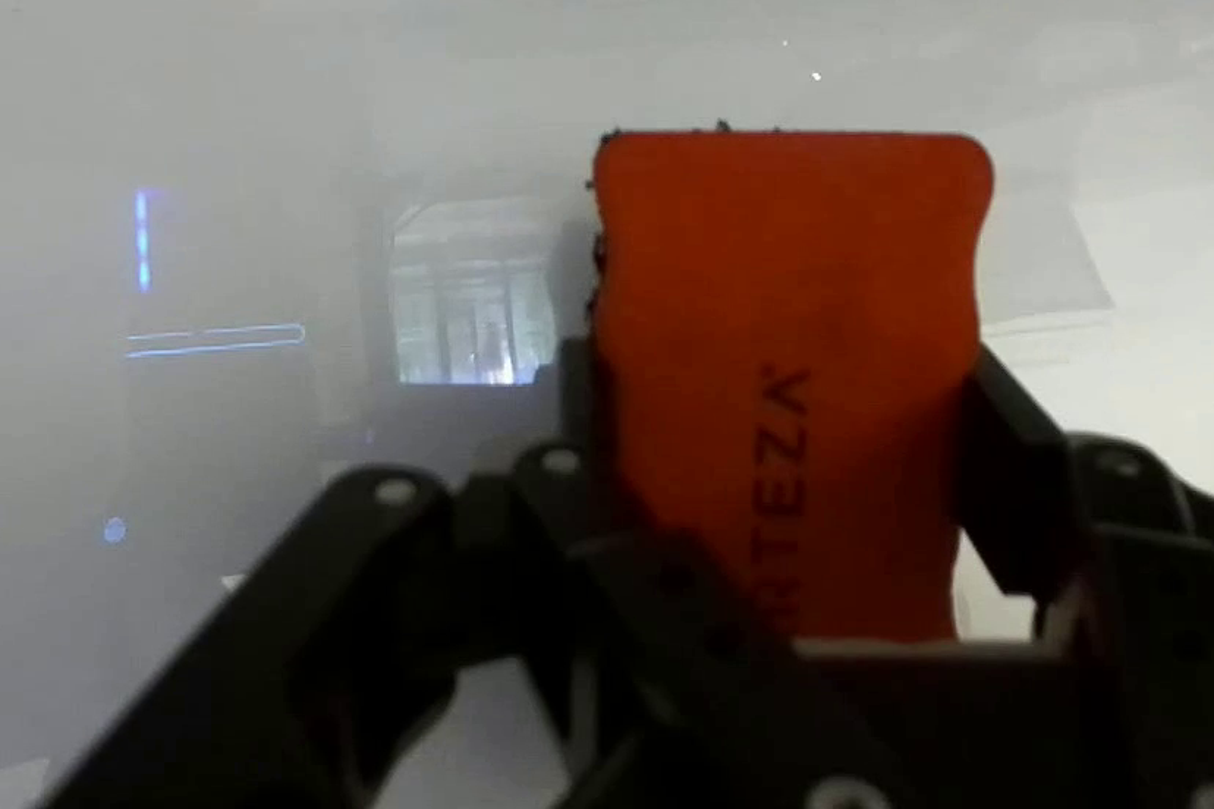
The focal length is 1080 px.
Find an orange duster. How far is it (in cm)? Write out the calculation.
Location: (783, 251)
Endpoints: (598, 378), (967, 390)
Apparent span = sqrt((967 - 598)**2 + (390 - 378)**2) = 369 px
True span ~ 5.2 cm
Distance = focal length * true span / apparent span = 1080 * 5.2 / 369 = 15.2 cm
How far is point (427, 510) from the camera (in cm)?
11.4
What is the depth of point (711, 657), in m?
0.086
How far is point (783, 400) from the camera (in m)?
0.151
